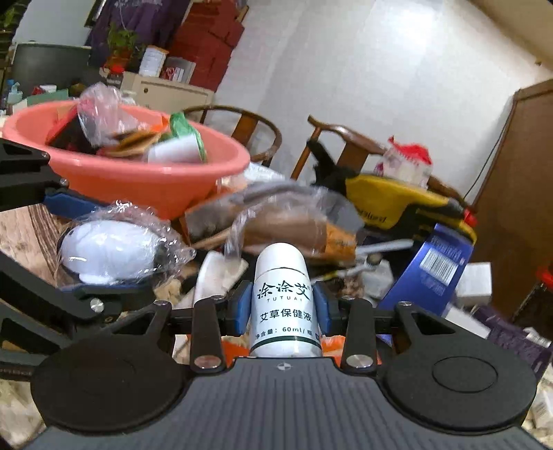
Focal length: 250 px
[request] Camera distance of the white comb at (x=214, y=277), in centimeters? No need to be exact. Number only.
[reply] 24
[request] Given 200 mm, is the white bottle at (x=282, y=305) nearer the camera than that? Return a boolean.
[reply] True
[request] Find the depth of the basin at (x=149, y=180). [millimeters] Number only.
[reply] 187
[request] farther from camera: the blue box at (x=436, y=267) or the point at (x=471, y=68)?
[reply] point at (x=471, y=68)
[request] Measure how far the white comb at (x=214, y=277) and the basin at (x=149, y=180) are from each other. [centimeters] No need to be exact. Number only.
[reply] 11
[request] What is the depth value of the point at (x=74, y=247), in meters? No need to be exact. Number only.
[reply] 0.11
